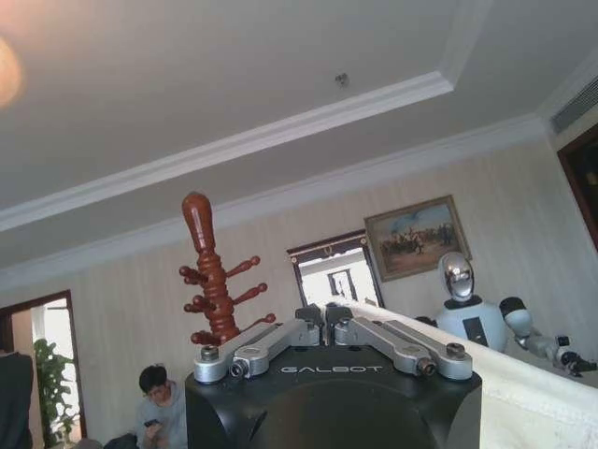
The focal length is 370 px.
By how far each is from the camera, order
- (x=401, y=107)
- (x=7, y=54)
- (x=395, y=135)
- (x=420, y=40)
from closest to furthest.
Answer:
1. (x=7, y=54)
2. (x=420, y=40)
3. (x=401, y=107)
4. (x=395, y=135)

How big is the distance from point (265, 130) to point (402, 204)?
1.51 m

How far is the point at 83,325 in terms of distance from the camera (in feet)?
12.24

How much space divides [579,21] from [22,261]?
5.03 m

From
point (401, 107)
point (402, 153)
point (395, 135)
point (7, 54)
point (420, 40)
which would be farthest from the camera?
point (402, 153)

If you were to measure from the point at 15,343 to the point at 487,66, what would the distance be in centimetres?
507.2

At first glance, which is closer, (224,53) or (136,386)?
(224,53)

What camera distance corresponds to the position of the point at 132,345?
141.82 inches

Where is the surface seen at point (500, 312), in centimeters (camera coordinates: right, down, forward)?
(90.1, 38.1, 165.4)

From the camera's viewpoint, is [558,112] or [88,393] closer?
[558,112]

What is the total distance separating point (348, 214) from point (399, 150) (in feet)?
2.49

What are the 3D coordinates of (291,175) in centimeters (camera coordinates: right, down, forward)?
(-8.3, -48.0, 332.7)

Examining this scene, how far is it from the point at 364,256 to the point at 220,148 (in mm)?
1577

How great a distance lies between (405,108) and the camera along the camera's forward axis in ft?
8.48

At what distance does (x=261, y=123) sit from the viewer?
2544 mm

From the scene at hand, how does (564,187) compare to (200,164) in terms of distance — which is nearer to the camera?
(200,164)

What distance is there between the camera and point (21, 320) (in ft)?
12.99

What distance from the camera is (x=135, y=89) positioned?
189.6 cm

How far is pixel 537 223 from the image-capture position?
317.8cm

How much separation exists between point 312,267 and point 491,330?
1935mm

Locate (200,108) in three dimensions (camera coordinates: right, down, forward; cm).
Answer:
(-60.7, -72.0, 220.9)

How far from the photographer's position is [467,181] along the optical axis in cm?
334.1

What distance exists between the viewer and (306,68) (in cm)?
207.5
